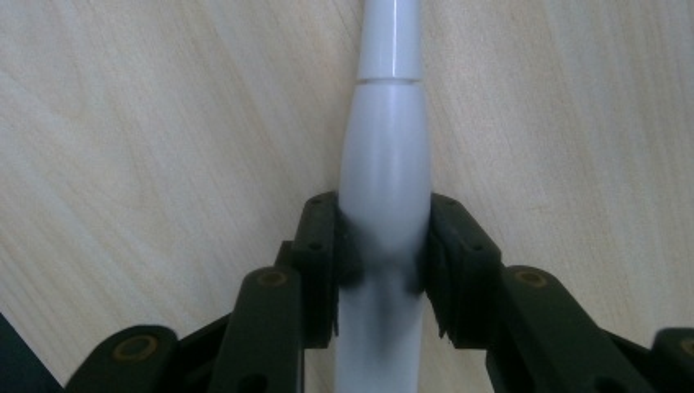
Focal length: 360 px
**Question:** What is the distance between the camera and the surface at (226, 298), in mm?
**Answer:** ~119 mm

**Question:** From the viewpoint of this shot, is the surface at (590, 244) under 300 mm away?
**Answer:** yes

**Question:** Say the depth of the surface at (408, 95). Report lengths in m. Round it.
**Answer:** ~0.08 m

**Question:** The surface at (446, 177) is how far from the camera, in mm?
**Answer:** ~107 mm

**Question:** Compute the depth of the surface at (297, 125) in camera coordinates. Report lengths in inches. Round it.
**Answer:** ~4 in

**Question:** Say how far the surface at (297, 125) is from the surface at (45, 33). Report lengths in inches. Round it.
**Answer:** ~3 in

